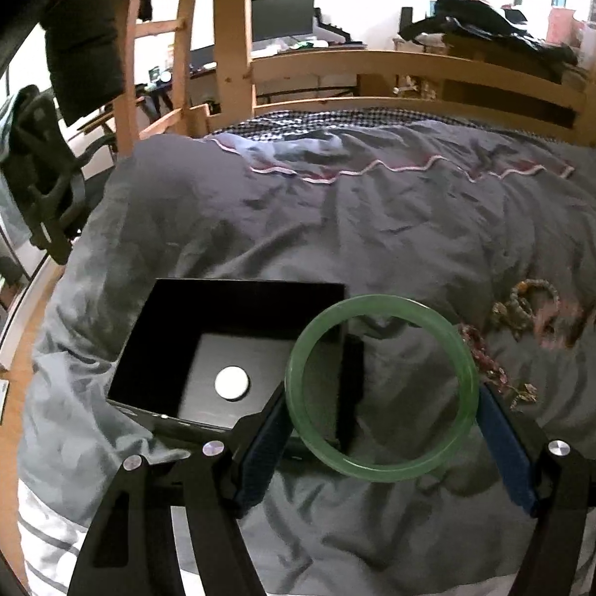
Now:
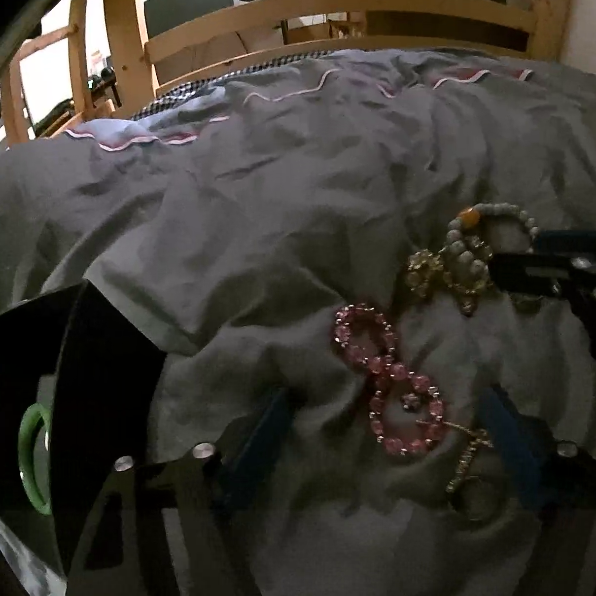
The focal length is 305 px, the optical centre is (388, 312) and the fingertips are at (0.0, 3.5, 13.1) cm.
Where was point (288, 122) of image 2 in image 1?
[414, 198]
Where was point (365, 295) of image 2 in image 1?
[473, 322]
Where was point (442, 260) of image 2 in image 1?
[506, 309]
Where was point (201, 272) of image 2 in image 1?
[384, 294]
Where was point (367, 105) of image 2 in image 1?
[465, 196]
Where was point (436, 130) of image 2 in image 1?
[507, 224]
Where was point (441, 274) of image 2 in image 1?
[505, 317]
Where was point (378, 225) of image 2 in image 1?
[481, 286]
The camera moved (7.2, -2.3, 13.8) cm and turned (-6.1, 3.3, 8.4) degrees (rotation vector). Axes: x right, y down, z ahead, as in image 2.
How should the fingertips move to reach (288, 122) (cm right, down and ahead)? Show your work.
Same point in image 1: (414, 198)
Lens distortion: too large to triangulate
Estimated depth: about 20.8 cm
Right of the camera: about -8.3 cm
Down from the camera: about -16.0 cm
From the fingertips = (right, down, depth) - fingertips = (-8.3, -16.0, 20.8) - (0.0, 3.5, 13.1) = (-8.3, -19.5, 7.7) cm
Between the fingers? no
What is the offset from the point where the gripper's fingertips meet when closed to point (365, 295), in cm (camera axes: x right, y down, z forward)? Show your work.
Same point in image 1: (473, 322)
Lens distortion: small
Without the rotation = (473, 322) rotated by (6.1, -3.3, -8.4) degrees = (453, 279)
Disparity in x = 453 - 365 = 88 px
Pixels from centre = 453 - 388 = 65 px
Depth = (focal length * move right - pixels from centre * move ahead) / disparity = (305 * 7.2 - 65 * 13.8) / 88 = (2196 - 897) / 88 = 1299 / 88 = 14.8 cm
Right of the camera = (x - centre x) * depth / focal length = (365 - 388) * 14.8 / 305 = -1.1 cm
Down from the camera = (y - centre y) * depth / focal length = (295 - 312) * 14.8 / 305 = -0.8 cm
From the fingertips = (right, down, depth) - fingertips = (-1.1, -0.8, 14.8) - (0.0, 3.5, 13.1) = (-1.1, -4.3, 1.7) cm
Between the fingers? no
